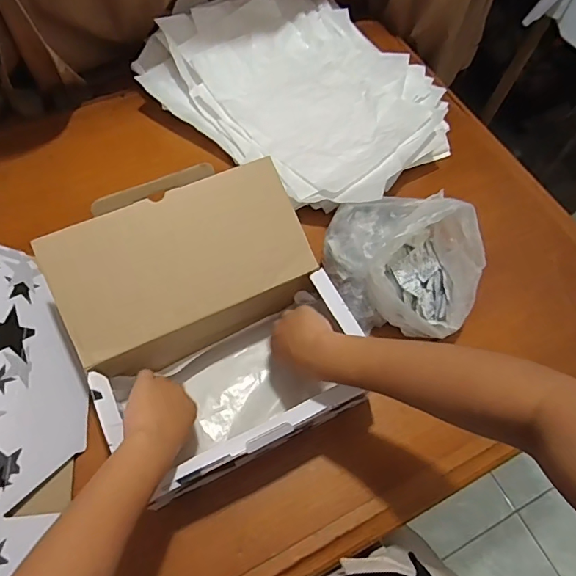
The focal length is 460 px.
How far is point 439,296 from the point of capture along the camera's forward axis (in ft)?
1.951

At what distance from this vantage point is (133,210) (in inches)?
19.69

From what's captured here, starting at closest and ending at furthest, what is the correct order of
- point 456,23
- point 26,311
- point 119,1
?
point 26,311
point 119,1
point 456,23

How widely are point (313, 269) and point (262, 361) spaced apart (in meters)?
0.137

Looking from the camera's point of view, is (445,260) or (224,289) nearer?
(224,289)

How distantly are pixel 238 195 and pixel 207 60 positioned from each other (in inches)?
13.62

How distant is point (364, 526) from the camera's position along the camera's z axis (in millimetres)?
502

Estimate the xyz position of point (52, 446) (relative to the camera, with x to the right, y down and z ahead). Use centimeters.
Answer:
(-25.8, 17.4, 49.4)

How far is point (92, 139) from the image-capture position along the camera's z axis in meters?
0.728

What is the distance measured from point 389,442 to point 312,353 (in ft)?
0.616

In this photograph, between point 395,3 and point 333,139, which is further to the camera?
point 395,3

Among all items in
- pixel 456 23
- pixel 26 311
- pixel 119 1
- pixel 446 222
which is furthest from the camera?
pixel 456 23

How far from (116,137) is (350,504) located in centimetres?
63.0

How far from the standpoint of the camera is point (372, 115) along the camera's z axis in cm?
73.2

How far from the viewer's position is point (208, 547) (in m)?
0.490

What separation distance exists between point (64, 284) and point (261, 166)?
252 millimetres

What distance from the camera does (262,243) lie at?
0.529m

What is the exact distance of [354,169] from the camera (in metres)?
0.676

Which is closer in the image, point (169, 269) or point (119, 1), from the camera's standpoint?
point (169, 269)

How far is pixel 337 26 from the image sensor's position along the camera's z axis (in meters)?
0.832

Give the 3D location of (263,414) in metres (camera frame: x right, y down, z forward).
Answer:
(-0.029, 0.150, 0.544)

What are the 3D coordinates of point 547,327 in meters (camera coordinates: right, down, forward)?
(0.371, 0.057, 0.674)

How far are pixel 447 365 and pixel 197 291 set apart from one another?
0.283 m
